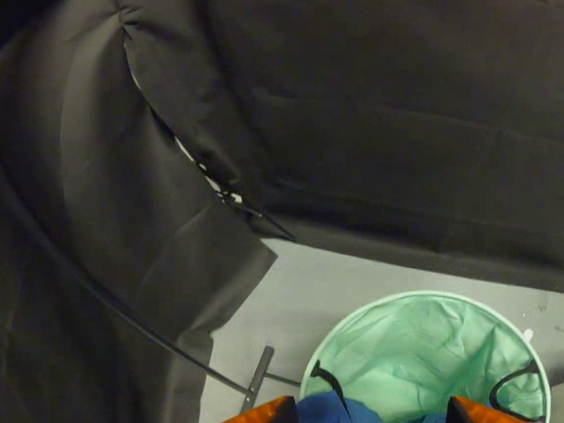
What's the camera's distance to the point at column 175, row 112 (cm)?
Around 72.8 cm.

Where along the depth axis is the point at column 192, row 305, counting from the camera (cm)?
Around 87.9 cm.

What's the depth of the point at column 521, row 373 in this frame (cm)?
Estimated at 30.9 cm.

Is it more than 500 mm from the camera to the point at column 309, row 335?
yes

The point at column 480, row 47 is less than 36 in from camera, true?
yes

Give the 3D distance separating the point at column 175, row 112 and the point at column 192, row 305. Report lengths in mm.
approx 607 mm

